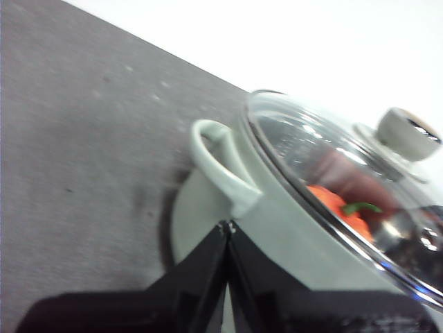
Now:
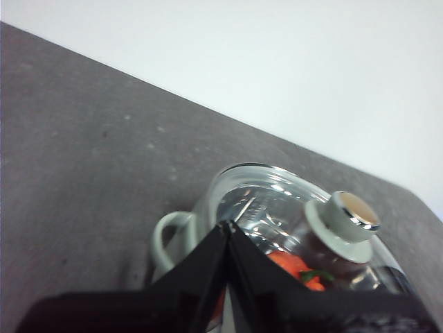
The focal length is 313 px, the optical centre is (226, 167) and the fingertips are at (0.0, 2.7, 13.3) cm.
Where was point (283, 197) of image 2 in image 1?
[312, 139]
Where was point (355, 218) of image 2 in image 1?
[421, 128]
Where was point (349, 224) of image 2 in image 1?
[415, 134]
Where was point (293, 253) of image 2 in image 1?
[329, 189]
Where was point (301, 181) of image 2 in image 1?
[331, 121]
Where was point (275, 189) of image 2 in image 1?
[304, 130]
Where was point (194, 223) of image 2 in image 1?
[232, 137]
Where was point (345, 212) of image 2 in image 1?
[409, 122]
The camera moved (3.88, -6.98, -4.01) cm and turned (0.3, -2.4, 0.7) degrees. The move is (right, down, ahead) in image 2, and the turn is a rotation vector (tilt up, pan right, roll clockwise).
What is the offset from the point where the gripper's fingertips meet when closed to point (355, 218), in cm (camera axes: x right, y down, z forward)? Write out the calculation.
In image 1: (421, 128)
Lens distortion: small
With the camera's turn undone = (421, 128) rotated by (-0.3, 2.4, -0.7) degrees = (439, 126)
Shift in y = 126 - 218 = -92 px
Pixels from centre = 126 - 167 = -41 px
Depth = (focal length × move down - pixels from centre × move ahead) / shift = (313 × (-6.98) - (-41) × (-4.01)) / (-92) = (-2184.74 - 164.41) / (-92) = -2349.15 / (-92) = 25.5 cm
Right of the camera ≈ 10.3 cm
Down from the camera ≈ 4.2 cm
Offset = (right, down, depth) - fingertips = (10.3, 4.2, 25.5) - (0.0, 2.7, 13.3) = (10.3, 1.5, 12.2) cm
Between the fingers? no
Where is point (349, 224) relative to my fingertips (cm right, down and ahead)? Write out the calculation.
In image 1: (415, 134)
Lens distortion: small
With the camera's turn undone = (415, 134) rotated by (-0.3, 2.4, -0.7) degrees = (433, 132)
Shift in y = 132 - 224 = -92 px
Pixels from centre = 132 - 167 = -35 px
Depth = (focal length × move down - pixels from centre × move ahead) / shift = (313 × (-6.98) - (-35) × (-4.01)) / (-92) = (-2184.74 - 140.35) / (-92) = -2325.09 / (-92) = 25.3 cm
Right of the camera = (x - centre x) × depth / focal length = (349 - 226) × 25.3 / 313 = 9.9 cm
Down from the camera = (y - centre y) × depth / focal length = (224 - 167) × 25.3 / 313 = 4.6 cm
Offset = (right, down, depth) - fingertips = (9.9, 4.6, 25.3) - (0.0, 2.7, 13.3) = (9.9, 1.9, 12.0) cm
Between the fingers? no
